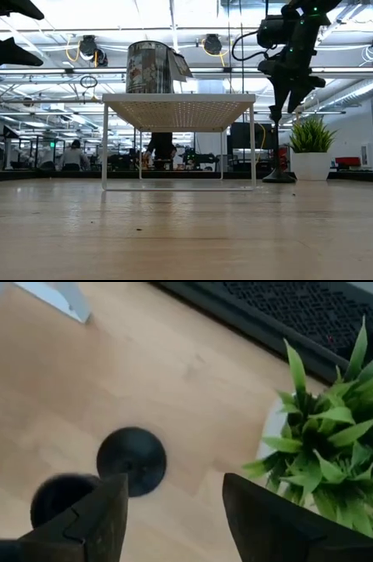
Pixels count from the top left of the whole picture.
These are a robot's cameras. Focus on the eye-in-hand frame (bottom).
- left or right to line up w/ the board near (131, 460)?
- left
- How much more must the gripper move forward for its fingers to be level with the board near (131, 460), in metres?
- 0.154 m
